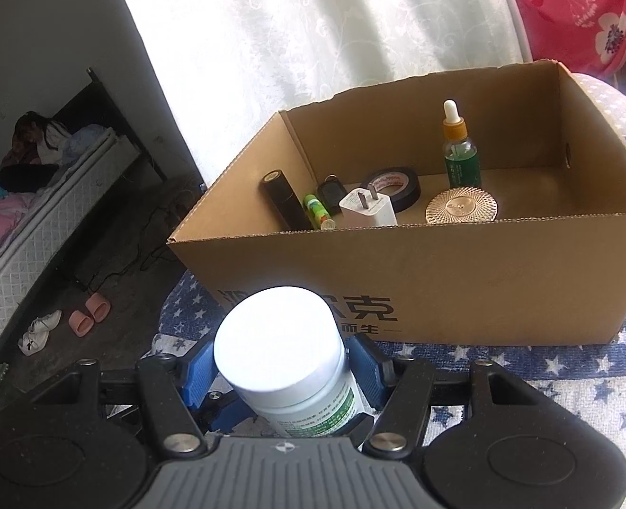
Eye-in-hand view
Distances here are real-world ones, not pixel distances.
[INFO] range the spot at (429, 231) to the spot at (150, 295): 134 cm
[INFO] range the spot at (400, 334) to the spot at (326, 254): 8 cm
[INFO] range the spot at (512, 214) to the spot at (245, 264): 23 cm
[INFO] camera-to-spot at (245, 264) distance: 22 cm
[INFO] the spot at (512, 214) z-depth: 27 cm
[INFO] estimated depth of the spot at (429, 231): 15 cm
